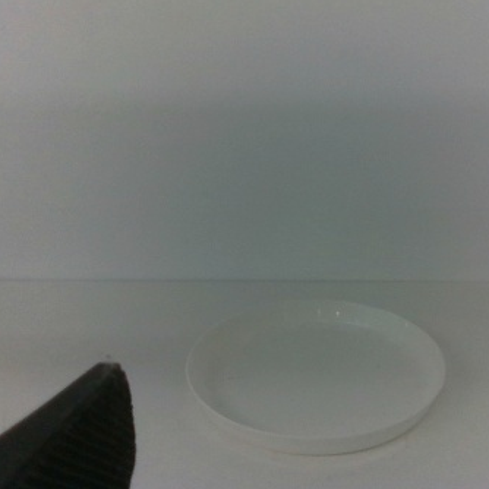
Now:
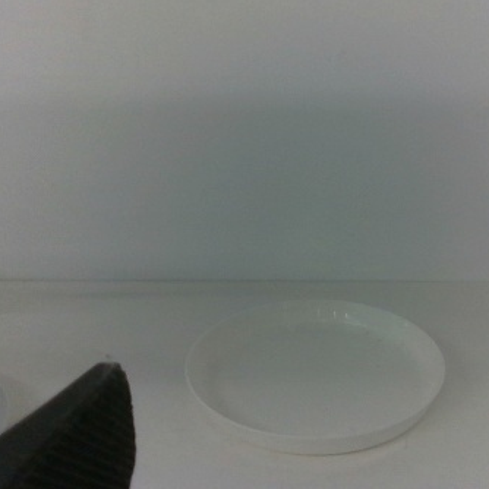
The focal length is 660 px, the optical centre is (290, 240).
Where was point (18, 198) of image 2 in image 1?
[18, 198]
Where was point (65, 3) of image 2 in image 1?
[65, 3]
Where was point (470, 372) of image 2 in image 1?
[471, 372]
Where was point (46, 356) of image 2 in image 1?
[46, 356]
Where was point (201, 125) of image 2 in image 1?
[201, 125]
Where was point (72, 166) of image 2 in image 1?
[72, 166]
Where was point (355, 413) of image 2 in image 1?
[355, 413]
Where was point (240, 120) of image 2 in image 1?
[241, 120]
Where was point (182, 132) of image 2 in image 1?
[182, 132]
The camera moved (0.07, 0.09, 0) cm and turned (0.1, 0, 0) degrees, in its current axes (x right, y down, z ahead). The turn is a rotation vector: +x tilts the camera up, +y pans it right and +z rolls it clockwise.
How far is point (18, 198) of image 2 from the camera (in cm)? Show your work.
Match in image 1: (18, 198)
Lens distortion: small
With the camera's turn undone = (18, 198) rotated by (-0.1, 0, 0) degrees = (18, 199)
Shift in y = 199 - 198 = 1 px, too small to triangulate
Depth by eye ≈ 63.8 cm
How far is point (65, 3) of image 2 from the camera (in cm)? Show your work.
Match in image 1: (65, 3)
Lens distortion: small
With the camera's turn undone = (65, 3) rotated by (-0.1, 0, 0) degrees = (65, 4)
Shift in y = 4 - 3 = 1 px, too small to triangulate
Depth by eye ≈ 57.4 cm
